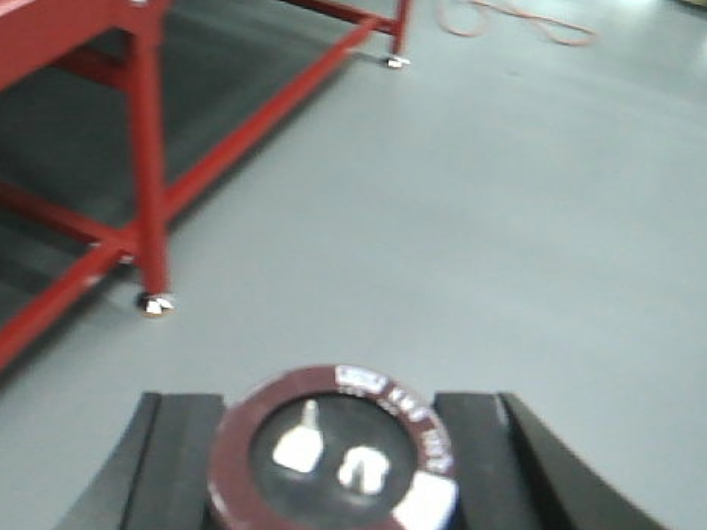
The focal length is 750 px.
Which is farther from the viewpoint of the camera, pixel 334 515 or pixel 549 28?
pixel 549 28

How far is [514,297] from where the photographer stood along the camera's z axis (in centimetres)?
176.5

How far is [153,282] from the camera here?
155.5 cm

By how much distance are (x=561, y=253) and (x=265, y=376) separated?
2.767 feet

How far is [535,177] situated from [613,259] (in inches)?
13.66

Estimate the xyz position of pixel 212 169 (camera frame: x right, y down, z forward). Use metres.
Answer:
(-0.339, -0.230, 1.793)

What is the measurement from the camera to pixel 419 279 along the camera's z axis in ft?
5.79

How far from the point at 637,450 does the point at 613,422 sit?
6.7cm

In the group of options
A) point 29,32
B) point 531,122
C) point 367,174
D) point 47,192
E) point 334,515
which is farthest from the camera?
point 531,122

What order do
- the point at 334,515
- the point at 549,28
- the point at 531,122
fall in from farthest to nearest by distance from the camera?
the point at 549,28 → the point at 531,122 → the point at 334,515

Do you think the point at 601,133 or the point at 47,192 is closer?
the point at 47,192

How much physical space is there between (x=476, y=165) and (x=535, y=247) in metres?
0.35

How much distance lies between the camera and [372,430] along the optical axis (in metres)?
0.11

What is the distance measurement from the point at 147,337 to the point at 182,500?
1.49 metres

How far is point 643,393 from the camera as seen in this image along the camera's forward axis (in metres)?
1.60

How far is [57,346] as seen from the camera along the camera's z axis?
4.878ft

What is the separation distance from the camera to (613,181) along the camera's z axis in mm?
2164

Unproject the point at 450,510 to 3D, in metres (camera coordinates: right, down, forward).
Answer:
(0.013, 0.034, 0.106)

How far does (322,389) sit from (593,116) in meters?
2.48

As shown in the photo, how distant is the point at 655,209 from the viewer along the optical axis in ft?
6.86

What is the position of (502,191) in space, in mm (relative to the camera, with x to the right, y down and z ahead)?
(405, -203, 2067)

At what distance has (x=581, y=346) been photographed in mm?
1678

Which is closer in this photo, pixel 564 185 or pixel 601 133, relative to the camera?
pixel 564 185
